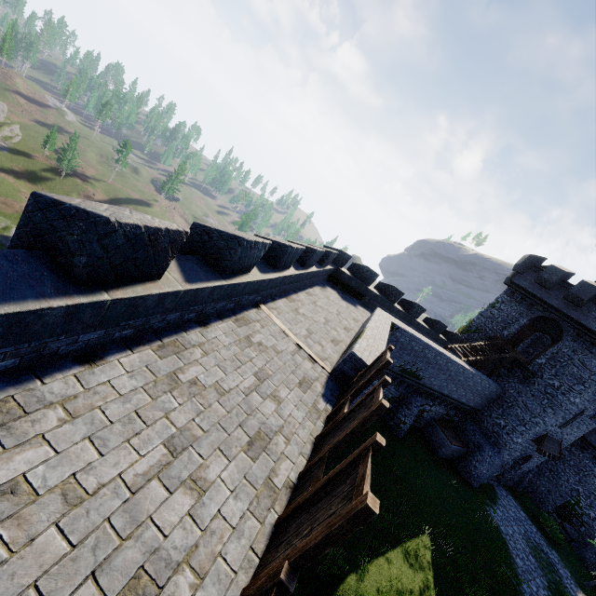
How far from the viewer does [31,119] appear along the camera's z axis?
74188 mm

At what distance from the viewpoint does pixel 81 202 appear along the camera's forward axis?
3.78m

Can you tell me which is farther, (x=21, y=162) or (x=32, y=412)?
(x=21, y=162)

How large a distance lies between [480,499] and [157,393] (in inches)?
1028

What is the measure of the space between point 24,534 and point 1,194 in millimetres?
66094

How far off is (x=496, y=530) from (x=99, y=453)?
2634 centimetres

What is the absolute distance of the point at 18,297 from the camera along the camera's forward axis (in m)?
2.96

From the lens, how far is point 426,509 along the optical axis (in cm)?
1658

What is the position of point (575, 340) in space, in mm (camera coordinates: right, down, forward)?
(20962, 3206, 22547)

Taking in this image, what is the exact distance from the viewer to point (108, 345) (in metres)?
4.50

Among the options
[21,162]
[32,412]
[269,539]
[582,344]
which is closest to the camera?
[32,412]

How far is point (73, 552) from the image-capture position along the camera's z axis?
2.62 m

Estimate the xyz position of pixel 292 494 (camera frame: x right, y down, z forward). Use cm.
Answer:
(-8, 299, 453)

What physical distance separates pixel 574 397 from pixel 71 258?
1177 inches

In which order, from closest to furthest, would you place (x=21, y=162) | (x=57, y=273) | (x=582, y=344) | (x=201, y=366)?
(x=57, y=273), (x=201, y=366), (x=582, y=344), (x=21, y=162)

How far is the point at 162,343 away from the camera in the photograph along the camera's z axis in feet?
17.4

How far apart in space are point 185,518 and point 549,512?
4196 cm

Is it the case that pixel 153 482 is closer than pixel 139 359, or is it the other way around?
pixel 153 482

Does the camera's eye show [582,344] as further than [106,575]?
Yes

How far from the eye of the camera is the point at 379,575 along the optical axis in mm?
12180

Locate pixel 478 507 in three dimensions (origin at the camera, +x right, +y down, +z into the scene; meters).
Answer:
(12.43, 14.49, 20.56)

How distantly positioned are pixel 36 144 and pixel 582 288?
97.7 meters

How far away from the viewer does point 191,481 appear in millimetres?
3775
